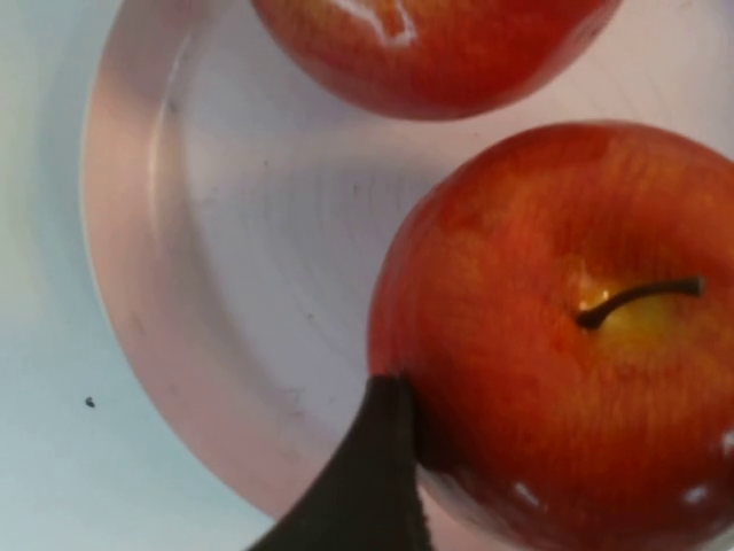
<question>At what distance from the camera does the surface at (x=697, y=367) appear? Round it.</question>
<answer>The surface at (x=697, y=367) sits about 10 cm away.</answer>
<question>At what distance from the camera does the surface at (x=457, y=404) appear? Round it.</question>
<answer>That's 11 cm.</answer>
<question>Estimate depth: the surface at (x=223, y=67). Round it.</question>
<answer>Roughly 19 cm.</answer>
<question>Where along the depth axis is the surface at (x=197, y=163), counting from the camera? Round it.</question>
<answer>Close to 19 cm.</answer>
